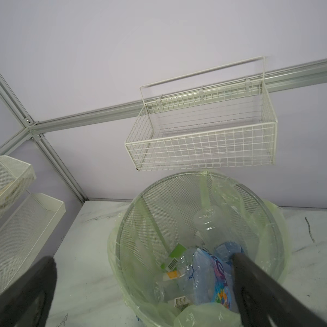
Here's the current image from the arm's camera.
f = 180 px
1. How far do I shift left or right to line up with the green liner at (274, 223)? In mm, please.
Right 199 millimetres
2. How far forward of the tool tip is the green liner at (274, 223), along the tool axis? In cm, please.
~13.8 centimetres
